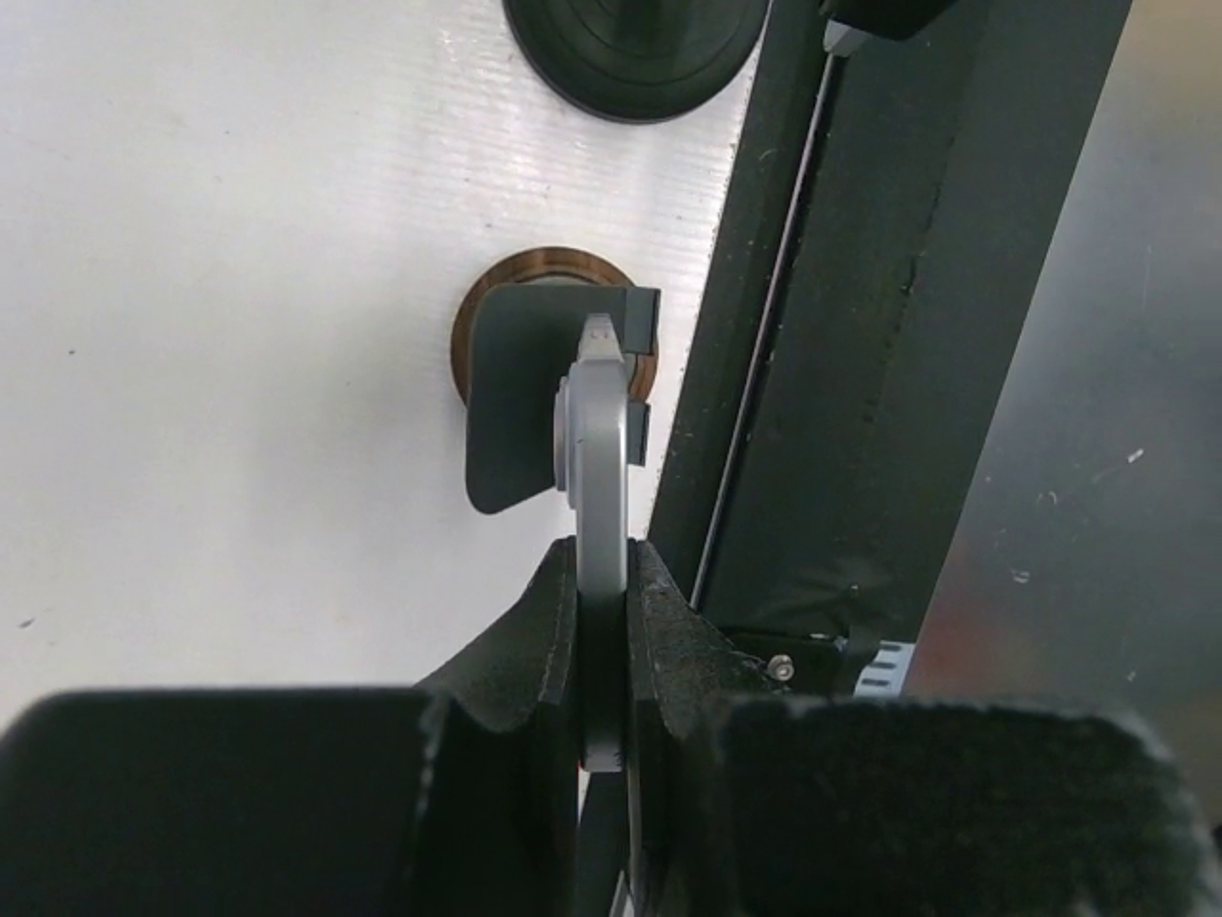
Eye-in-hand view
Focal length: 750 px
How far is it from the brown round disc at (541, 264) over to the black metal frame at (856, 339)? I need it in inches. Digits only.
6.1
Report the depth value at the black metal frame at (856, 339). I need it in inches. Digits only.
14.2
